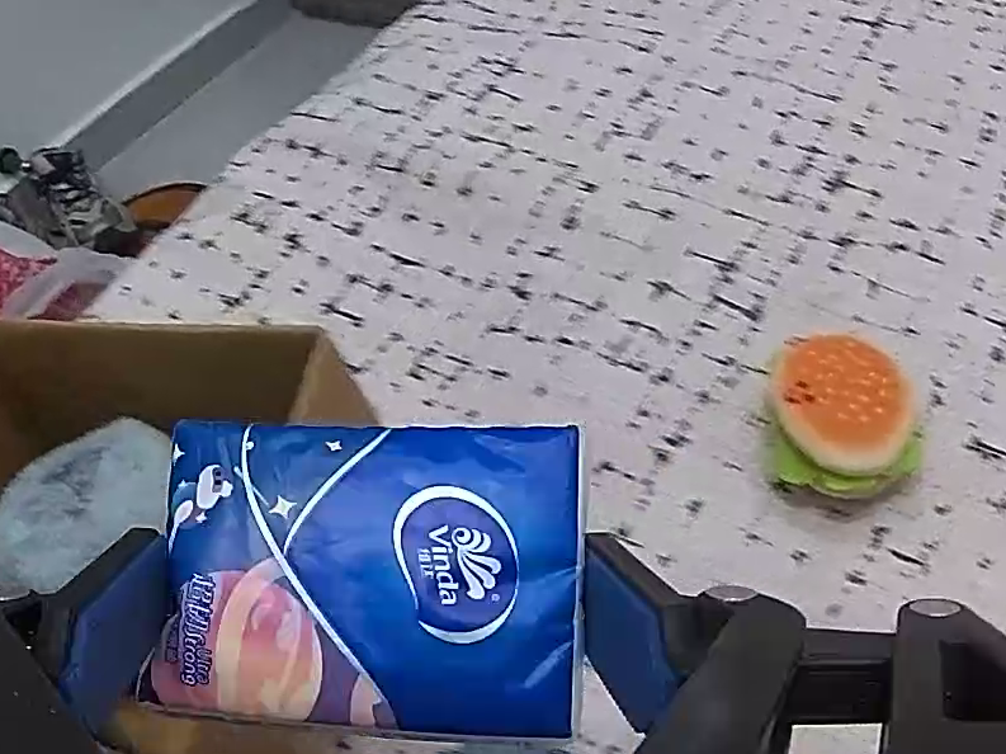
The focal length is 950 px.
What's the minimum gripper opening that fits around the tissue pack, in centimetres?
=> 5.8
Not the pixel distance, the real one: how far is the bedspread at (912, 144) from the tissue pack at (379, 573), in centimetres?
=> 38.6
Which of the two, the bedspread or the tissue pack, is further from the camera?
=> bedspread
